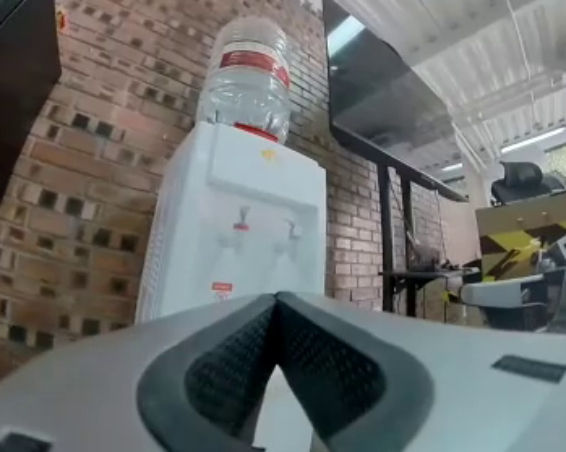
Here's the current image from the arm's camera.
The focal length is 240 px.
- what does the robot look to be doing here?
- It seems to be approaching the white water dispenser, though the exact task isn't clear.
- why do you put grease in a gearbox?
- Grease cuts friction and wear between the gear teeth and helps carry heat away.
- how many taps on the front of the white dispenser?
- two taps
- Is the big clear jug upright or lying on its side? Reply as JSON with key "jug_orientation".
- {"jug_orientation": "upside down, standing vertically"}
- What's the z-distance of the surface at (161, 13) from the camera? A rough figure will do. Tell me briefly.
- Around 694 mm.
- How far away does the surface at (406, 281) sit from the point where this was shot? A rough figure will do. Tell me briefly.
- 959 mm, roughly.
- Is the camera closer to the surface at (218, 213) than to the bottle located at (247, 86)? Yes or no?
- yes
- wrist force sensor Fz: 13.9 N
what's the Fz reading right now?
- The wrist force sensor reads 13.9 N on Fz.
